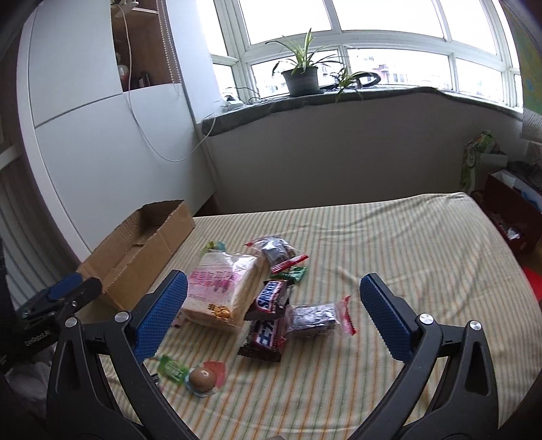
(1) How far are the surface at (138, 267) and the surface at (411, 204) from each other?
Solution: roughly 47.2 cm
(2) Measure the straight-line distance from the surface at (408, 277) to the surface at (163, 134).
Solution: roughly 77.1 cm
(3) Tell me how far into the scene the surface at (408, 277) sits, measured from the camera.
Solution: roughly 20.9 cm
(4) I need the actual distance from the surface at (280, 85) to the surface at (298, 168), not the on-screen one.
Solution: roughly 90.0 cm
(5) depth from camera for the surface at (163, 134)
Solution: roughly 62.2 cm
